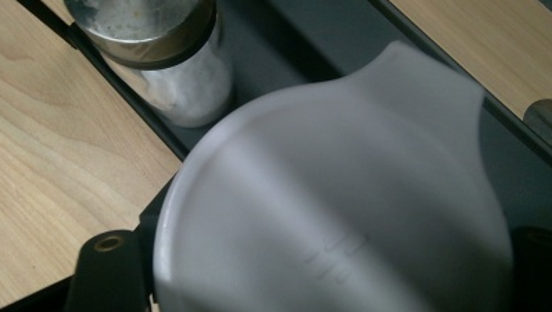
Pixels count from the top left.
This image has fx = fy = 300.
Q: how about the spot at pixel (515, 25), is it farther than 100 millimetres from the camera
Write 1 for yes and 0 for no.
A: 1
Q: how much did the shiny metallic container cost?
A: can't tell from the photo
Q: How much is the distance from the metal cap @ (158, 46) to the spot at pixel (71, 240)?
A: Looks like 195 millimetres.
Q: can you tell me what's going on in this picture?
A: a round, pale plastic item with a pointed tab and a shiny metallic container sit on a dark surface, with light wood around it and black gripper parts at the bottom.
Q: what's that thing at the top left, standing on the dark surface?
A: a shiny metallic container
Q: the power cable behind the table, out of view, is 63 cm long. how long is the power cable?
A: 63 cm
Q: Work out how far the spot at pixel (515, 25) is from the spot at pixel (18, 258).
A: Roughly 507 millimetres.
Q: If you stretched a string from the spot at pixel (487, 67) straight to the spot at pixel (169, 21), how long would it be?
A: 307 millimetres or so.
